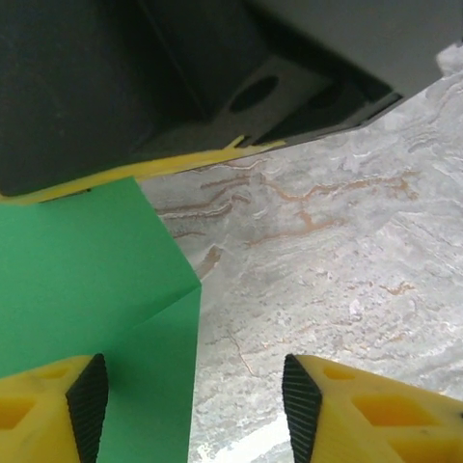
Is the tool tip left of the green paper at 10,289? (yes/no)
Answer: no
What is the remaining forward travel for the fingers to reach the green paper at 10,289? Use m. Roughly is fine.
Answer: Approx. 0.02 meters.
